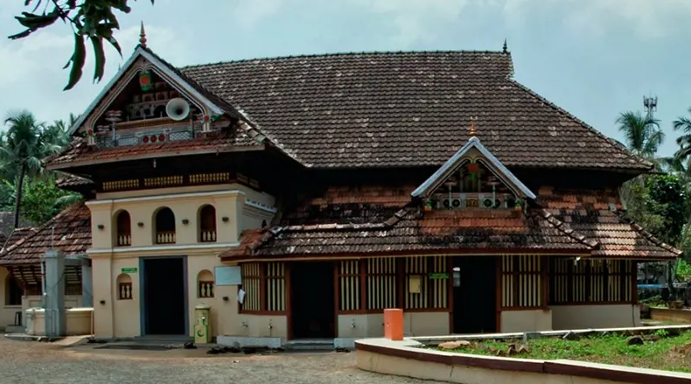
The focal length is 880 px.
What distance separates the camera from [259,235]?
801 inches

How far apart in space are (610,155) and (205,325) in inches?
439

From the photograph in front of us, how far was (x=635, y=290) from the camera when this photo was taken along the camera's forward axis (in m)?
22.4

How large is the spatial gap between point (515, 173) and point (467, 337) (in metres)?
8.42

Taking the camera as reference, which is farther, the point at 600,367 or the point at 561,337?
the point at 561,337

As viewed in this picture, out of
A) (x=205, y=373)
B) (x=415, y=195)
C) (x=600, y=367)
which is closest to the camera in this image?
(x=600, y=367)

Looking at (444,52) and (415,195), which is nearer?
(415,195)

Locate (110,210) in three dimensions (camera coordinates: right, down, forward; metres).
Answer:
(-5.90, 0.46, 22.08)

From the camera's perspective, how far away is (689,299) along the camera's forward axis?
3748 cm

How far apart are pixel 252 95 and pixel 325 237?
739cm

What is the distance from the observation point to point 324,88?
25.6 m

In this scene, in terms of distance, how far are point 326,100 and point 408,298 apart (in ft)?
24.5

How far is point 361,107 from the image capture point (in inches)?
964

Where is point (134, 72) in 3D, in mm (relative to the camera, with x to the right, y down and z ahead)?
(-5113, -2901, 21275)

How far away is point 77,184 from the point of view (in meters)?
25.6

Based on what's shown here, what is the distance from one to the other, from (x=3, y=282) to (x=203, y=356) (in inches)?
512

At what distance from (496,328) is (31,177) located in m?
33.8

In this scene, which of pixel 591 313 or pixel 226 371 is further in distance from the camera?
pixel 591 313

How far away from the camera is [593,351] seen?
42.8 feet

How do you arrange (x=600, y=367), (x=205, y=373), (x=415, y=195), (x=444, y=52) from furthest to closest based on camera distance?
(x=444, y=52)
(x=415, y=195)
(x=205, y=373)
(x=600, y=367)

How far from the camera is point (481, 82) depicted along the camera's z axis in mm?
25618

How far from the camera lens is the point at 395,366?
43.8 ft

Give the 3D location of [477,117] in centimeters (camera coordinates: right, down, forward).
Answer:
(357, -201, 2395)
